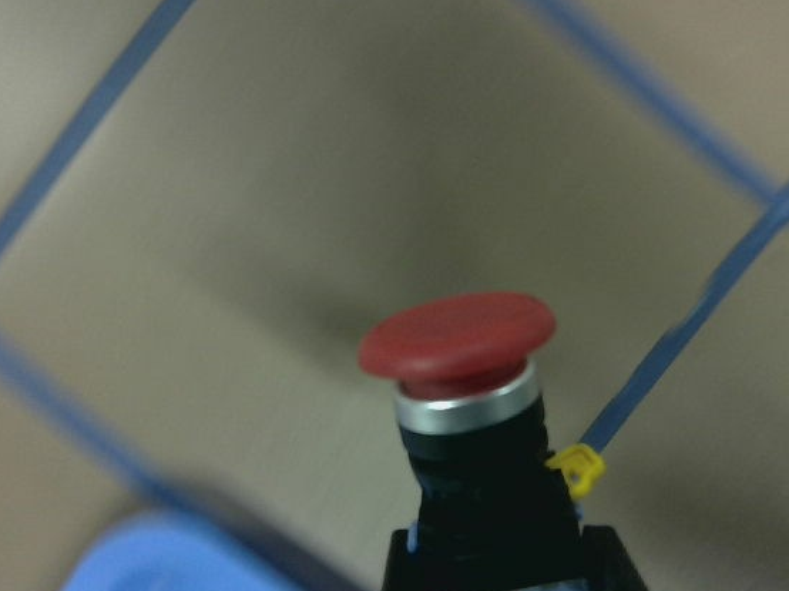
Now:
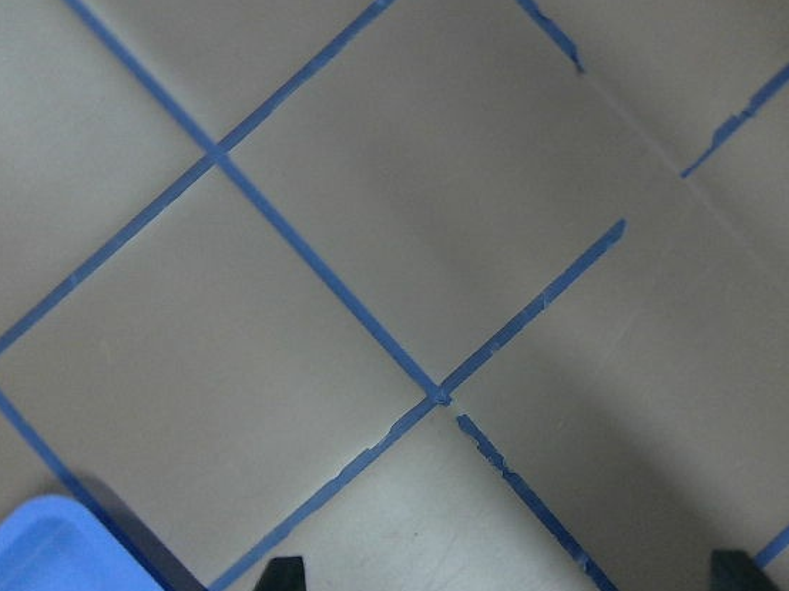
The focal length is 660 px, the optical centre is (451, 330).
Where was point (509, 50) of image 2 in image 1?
out of view
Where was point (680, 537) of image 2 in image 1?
out of view
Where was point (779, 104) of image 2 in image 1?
out of view
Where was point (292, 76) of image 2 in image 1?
out of view
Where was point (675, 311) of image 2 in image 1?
out of view
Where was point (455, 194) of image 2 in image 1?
out of view
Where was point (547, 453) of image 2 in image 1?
out of view
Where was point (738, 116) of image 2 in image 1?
out of view
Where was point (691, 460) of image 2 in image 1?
out of view
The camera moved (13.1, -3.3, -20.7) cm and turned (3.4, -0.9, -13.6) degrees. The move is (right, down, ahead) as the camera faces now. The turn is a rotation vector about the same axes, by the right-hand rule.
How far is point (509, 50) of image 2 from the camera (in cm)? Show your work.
Match in image 1: out of view, so can't triangulate
Depth by eye ~ 48.2 cm
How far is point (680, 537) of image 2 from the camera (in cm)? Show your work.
Match in image 1: out of view, so can't triangulate
Depth by eye ~ 47.1 cm
